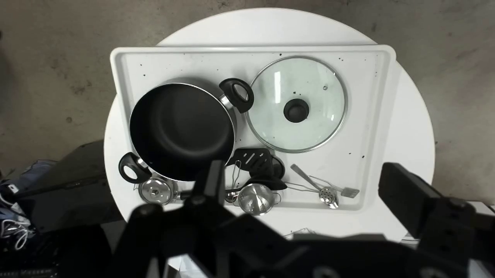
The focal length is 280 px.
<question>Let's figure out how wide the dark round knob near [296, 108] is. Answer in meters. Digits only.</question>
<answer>0.061</answer>
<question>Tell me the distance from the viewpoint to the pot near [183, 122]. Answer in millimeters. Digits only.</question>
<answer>758</answer>
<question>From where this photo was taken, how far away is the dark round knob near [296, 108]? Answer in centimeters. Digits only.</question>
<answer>67.7</answer>
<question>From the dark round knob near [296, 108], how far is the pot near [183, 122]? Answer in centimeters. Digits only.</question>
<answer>30.2</answer>
